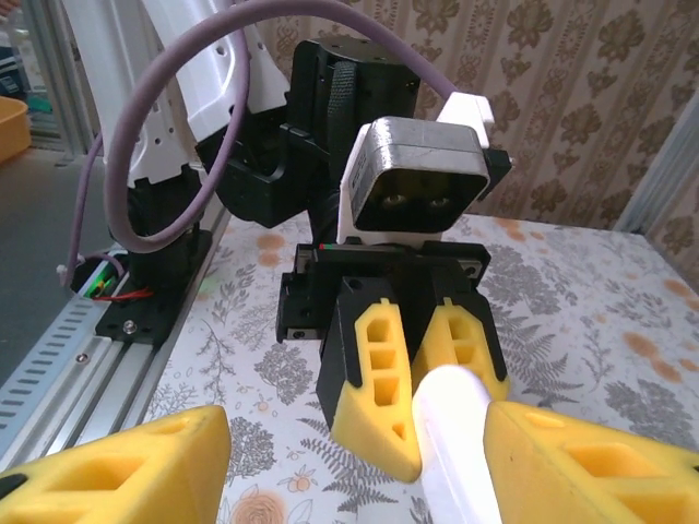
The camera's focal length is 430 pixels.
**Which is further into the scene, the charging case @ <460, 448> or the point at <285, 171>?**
The point at <285, 171>.

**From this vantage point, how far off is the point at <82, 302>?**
0.466 m.

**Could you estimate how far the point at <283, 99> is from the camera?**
0.283 m.

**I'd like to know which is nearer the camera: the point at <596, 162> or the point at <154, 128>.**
The point at <154, 128>.

